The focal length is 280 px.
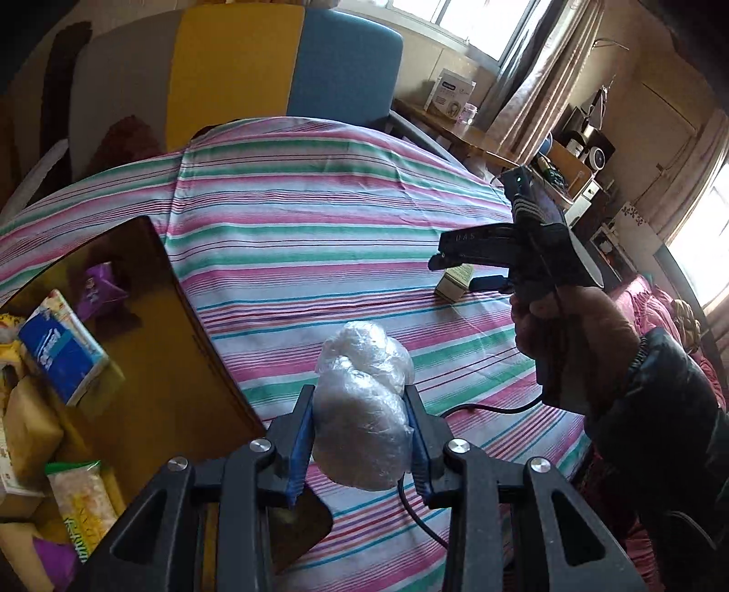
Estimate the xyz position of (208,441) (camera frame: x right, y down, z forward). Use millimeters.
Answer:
(-102, 84, 158)

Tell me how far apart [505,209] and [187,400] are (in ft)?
2.25

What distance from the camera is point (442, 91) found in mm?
863

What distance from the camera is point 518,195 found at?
19.0 cm

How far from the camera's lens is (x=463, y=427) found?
221 mm

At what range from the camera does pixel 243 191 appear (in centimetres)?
31.3

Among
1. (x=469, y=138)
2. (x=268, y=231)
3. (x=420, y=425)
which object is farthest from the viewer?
(x=469, y=138)

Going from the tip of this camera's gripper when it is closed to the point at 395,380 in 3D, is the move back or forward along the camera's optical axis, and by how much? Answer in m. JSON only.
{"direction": "back", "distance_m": 0.020}

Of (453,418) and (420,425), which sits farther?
(453,418)

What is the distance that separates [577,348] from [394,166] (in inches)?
16.30

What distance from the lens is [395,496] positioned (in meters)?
0.17

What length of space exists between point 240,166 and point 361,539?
0.45 metres

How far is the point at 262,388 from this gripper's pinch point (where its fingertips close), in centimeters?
9.2

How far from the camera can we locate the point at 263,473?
6.9 cm

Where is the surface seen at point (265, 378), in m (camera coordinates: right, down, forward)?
(-0.068, 0.044, 0.195)

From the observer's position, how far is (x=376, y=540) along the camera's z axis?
148 millimetres

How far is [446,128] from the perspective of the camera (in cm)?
84.3

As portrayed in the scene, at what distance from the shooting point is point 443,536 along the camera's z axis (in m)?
0.16

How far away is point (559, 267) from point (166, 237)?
1.179 ft

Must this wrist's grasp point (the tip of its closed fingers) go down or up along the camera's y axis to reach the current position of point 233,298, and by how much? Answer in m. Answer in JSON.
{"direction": "up", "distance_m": 0.052}

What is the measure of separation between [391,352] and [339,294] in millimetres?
156

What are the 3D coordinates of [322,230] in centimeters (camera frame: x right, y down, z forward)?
(-4.1, -10.3, 31.5)

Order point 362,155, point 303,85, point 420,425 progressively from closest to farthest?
point 420,425, point 362,155, point 303,85

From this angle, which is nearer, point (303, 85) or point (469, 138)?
point (303, 85)

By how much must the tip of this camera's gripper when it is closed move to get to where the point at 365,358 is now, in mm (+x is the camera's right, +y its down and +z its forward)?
(3, -18, -16)

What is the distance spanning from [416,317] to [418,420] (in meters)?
0.20

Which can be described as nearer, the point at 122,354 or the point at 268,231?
the point at 122,354
